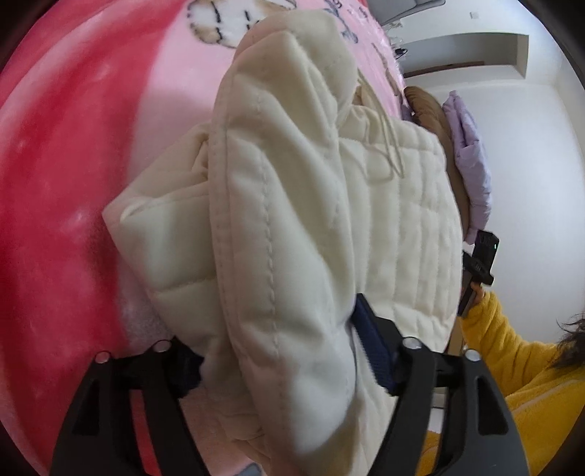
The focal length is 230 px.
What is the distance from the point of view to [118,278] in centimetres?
7.2

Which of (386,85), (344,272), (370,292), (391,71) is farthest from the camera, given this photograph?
(391,71)

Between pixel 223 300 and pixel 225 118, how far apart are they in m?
0.061

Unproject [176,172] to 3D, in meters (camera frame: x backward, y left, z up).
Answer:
(-0.073, 0.043, 0.027)

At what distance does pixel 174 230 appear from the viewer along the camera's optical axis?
6.7cm

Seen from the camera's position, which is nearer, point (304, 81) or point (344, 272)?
point (304, 81)

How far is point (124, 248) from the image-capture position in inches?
2.41

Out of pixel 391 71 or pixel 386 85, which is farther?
pixel 391 71

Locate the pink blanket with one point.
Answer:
(73,183)

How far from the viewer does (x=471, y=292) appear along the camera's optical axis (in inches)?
16.29

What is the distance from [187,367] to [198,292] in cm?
2.9

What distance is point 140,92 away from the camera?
7.1cm

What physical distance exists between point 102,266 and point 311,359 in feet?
0.289

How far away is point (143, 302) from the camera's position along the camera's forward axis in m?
0.079

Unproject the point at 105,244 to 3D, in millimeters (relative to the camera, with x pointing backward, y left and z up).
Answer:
(-67, 74, 1)

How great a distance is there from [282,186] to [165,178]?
4.4 cm

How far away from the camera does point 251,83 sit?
63 millimetres

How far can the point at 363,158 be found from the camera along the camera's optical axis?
0.419 feet
